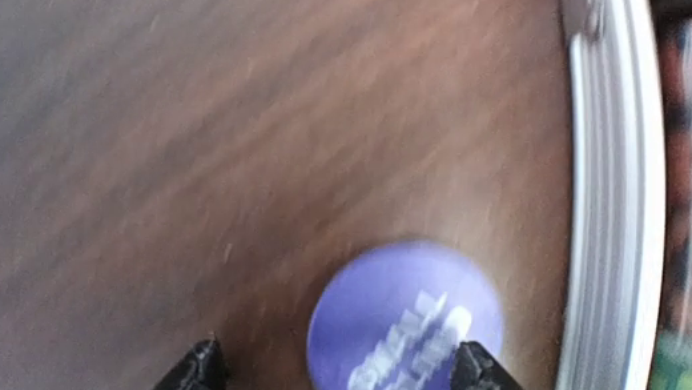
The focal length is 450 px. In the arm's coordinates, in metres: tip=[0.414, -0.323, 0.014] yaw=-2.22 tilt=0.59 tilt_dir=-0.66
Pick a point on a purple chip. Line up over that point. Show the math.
Purple chip: at (394, 314)
Going straight down, the gripper lands at: (338, 365)
Gap right in the picture ≈ 0.013 m
Gap up in the picture ≈ 0.012 m
Picture right, in the arm's axes = (cos(yaw), sin(yaw)) = (cos(-2.22), sin(-2.22)) = (-0.605, -0.797)
Picture up, in the arm's axes = (-sin(yaw), cos(yaw)) = (0.797, -0.605)
Move = gap right × picture right + gap up × picture up = 0.013 × (-0.605, -0.797) + 0.012 × (0.797, -0.605) = (0.002, -0.018) m
New position = tip + move = (0.414, -0.323) + (0.002, -0.018) = (0.416, -0.341) m
Length of the move = √(0.002² + (-0.018)²) = 0.018 m
Already lined up (within 0.02 m)? 0.018 < 0.02, so yes
